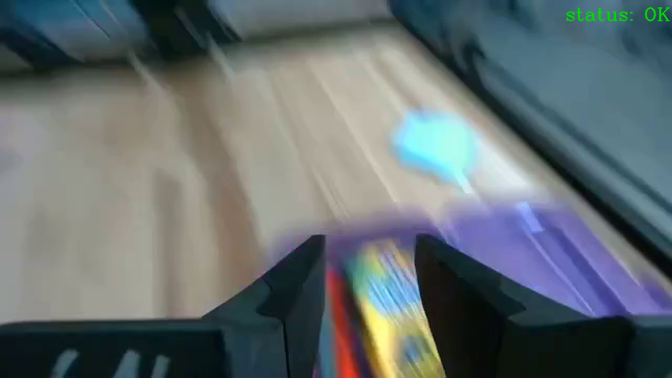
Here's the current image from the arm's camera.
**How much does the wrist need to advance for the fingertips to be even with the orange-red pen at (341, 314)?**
Looks like 0.120 metres.

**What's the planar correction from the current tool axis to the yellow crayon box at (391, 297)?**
Shift 0.028 metres right and 0.125 metres down.

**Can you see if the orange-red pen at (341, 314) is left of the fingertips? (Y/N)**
Y

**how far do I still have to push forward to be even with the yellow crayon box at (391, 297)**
Close to 0.133 metres.

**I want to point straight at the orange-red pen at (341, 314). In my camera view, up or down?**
The answer is down.

